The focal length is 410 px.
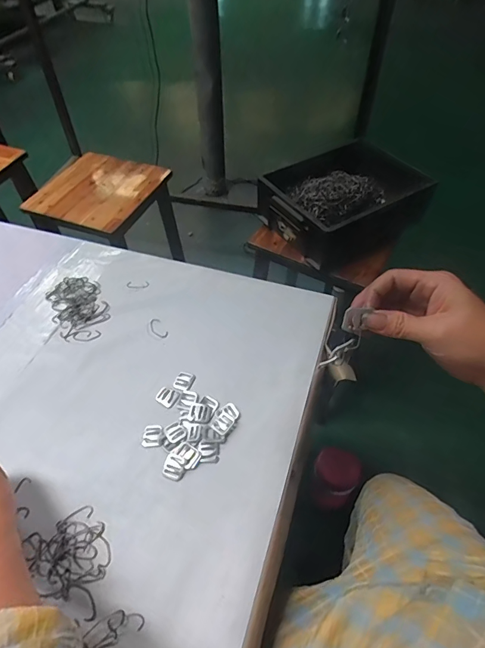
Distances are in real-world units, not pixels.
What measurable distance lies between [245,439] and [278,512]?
8.8cm

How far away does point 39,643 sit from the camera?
254 mm

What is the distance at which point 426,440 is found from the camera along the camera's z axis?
1238 millimetres

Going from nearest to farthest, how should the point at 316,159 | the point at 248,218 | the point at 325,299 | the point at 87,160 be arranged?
1. the point at 325,299
2. the point at 316,159
3. the point at 87,160
4. the point at 248,218

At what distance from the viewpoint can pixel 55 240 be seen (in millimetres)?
714

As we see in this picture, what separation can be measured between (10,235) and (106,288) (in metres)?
0.243

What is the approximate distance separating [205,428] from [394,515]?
1.009 feet

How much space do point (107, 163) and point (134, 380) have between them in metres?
0.846

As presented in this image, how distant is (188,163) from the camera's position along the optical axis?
6.420 feet

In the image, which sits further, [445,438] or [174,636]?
[445,438]

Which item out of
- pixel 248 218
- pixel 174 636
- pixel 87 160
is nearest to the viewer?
pixel 174 636

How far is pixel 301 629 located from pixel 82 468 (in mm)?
291

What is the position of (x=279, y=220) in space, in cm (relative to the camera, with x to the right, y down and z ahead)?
(8.2, -23.1, 91.3)

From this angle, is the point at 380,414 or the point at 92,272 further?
the point at 380,414

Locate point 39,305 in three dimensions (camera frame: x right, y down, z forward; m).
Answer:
(-0.306, -0.027, 0.616)

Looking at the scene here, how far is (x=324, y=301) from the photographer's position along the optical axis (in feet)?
2.035

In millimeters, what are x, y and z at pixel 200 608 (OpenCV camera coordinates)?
(-39, 263, 378)

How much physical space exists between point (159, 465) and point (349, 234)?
0.564 metres

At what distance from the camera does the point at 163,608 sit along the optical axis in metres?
0.379

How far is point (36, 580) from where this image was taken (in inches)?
15.33

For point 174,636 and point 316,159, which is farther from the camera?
point 316,159

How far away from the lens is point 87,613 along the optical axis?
1.237ft

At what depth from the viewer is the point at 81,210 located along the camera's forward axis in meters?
1.044
